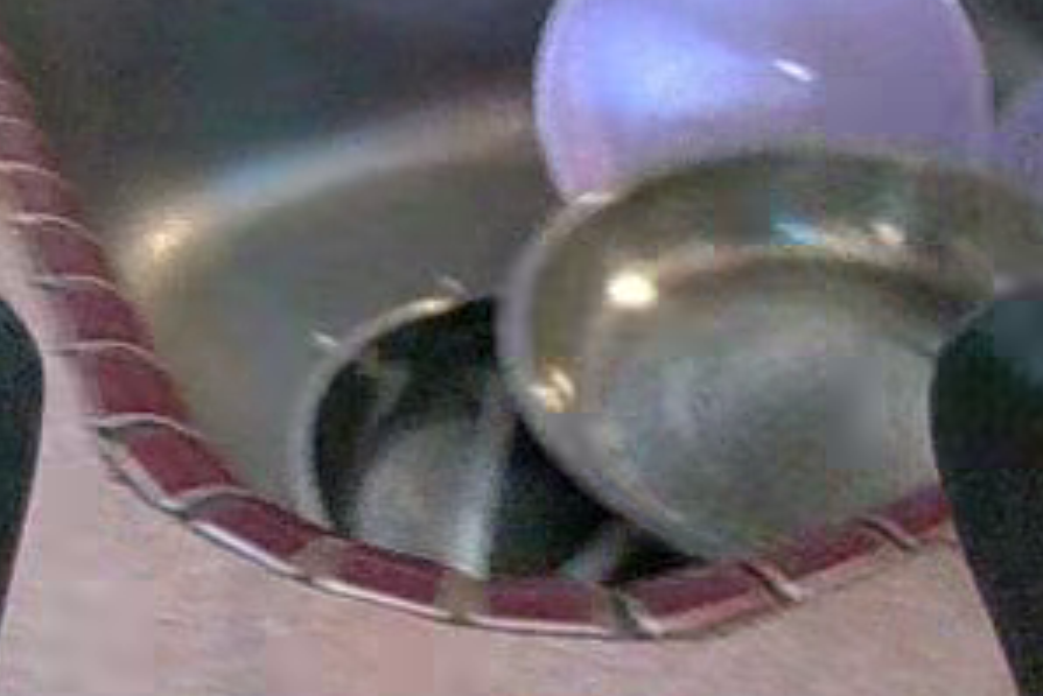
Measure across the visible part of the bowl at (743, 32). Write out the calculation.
Physical size ≈ 13.1 cm
Edges: (540, 52), (965, 12)
Size in the image = √((965 − 540)² + (52 − 12)²) = 427 px
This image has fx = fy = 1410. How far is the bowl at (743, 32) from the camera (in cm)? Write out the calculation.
Depth = focal length × physical size ÷ size in the image = 1410 × 13.1 ÷ 427 = 43.3 cm
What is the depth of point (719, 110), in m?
0.447
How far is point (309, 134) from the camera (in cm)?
49.5
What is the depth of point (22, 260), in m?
0.258
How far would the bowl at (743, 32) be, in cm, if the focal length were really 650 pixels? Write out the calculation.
Depth = focal length × physical size ÷ size in the image = 650 × 13.1 ÷ 427 = 19.9 cm
